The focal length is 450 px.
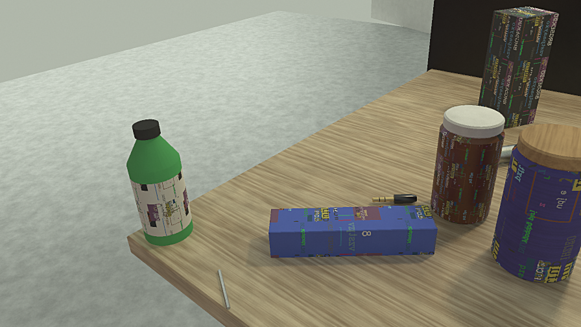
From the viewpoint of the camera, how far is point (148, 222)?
551mm

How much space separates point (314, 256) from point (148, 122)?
0.250m

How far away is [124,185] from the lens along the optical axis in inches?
98.78

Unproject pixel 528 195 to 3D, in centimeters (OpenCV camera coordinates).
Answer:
(23.2, 3.1, 44.0)

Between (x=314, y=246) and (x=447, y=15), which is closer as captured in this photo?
(x=314, y=246)

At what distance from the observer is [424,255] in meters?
0.527

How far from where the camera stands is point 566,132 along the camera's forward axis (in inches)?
17.71

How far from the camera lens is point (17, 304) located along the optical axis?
175.9 cm

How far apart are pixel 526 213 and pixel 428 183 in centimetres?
21.7

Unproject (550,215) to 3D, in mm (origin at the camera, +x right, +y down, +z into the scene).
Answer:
(250, 50, 434)

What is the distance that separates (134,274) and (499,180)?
160.8 centimetres

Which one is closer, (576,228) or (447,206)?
(576,228)

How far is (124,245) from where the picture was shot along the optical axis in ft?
6.708

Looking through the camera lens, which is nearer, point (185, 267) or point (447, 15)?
point (185, 267)

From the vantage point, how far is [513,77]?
756 millimetres

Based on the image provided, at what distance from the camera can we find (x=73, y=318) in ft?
5.517

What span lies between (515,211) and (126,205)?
7.095ft
